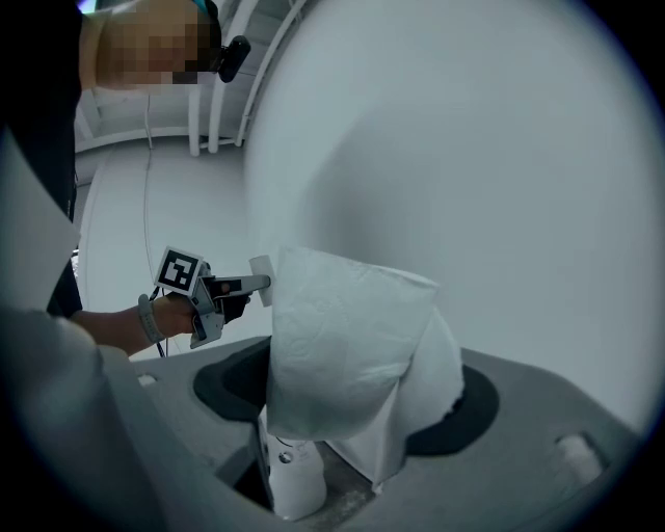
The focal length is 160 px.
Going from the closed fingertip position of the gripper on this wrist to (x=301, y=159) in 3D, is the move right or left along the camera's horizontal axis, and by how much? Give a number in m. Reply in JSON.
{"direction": "left", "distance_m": 0.084}

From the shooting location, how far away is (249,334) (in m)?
1.000

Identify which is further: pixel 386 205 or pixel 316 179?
pixel 316 179

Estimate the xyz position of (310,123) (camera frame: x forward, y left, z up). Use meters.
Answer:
(0.341, 0.064, 0.381)

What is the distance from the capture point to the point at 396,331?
0.239ft

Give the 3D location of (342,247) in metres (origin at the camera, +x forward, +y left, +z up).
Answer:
(0.317, -0.018, 0.031)

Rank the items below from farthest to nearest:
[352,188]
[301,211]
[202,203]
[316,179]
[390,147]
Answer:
1. [202,203]
2. [301,211]
3. [316,179]
4. [352,188]
5. [390,147]

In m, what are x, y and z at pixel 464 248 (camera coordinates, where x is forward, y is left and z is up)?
(0.147, -0.149, 0.016)

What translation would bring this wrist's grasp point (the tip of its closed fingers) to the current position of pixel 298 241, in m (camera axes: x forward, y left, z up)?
(0.364, 0.100, 0.118)

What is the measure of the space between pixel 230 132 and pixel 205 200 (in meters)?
0.749

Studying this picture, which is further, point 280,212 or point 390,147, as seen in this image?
point 280,212

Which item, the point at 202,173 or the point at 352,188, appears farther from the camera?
the point at 202,173

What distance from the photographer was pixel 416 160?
0.170 m

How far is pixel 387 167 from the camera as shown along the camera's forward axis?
0.207 m

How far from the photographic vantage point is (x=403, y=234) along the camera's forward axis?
0.208 m

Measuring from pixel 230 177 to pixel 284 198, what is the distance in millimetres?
1187

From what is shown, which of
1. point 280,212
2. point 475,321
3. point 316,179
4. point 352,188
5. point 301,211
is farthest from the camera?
point 280,212

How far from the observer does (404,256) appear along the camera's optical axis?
8.35 inches

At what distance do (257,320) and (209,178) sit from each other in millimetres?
1310

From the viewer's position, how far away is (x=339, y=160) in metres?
0.283

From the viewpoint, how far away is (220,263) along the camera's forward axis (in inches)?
40.57

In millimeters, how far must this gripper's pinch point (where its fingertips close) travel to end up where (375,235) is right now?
188

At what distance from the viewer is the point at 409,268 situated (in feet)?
0.682

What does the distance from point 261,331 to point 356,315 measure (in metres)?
1.219

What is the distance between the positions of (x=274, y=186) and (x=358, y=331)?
0.681 metres

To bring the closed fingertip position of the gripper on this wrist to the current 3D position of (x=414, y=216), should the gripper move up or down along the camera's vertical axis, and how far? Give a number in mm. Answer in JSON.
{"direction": "up", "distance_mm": 115}

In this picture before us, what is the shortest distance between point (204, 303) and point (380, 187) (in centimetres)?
32.9
